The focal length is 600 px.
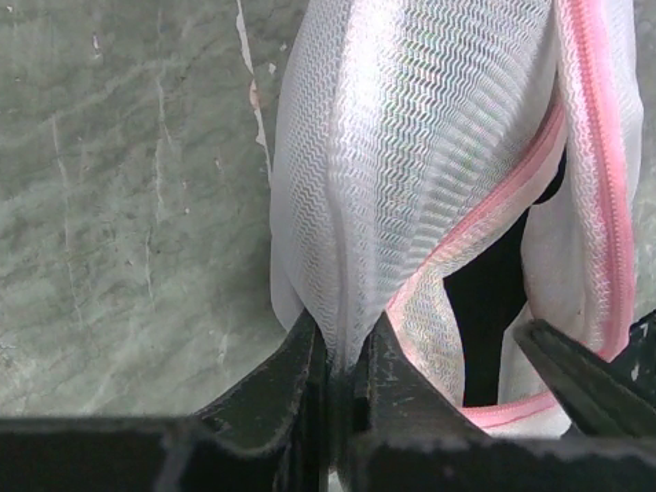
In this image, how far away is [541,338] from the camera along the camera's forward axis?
11.3 cm

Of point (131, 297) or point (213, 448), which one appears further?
point (131, 297)

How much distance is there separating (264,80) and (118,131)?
0.054 meters

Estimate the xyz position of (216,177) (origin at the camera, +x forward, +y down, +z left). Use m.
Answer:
(0.212, -0.024, 0.038)

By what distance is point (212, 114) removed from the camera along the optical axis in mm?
207

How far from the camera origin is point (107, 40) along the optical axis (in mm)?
186

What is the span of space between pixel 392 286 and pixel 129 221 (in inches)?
4.14

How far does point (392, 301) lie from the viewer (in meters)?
0.133

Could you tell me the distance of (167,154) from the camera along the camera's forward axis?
0.660 ft

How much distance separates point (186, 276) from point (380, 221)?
0.107 metres

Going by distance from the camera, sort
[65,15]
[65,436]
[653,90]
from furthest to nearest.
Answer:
[653,90] > [65,15] > [65,436]

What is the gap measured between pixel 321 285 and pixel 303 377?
32 millimetres

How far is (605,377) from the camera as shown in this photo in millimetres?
105

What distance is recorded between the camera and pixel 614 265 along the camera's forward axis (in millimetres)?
147

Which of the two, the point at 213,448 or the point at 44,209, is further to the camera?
the point at 44,209

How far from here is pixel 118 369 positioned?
20.5cm

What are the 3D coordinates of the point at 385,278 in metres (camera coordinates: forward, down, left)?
(0.128, 0.007, -0.013)

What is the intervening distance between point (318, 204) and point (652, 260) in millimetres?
344

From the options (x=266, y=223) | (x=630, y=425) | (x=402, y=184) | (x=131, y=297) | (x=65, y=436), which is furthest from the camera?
(x=266, y=223)

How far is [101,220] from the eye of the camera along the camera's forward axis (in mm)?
194

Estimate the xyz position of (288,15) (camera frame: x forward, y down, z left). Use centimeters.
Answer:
(21.5, -8.3, 1.4)

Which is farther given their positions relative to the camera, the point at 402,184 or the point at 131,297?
the point at 131,297
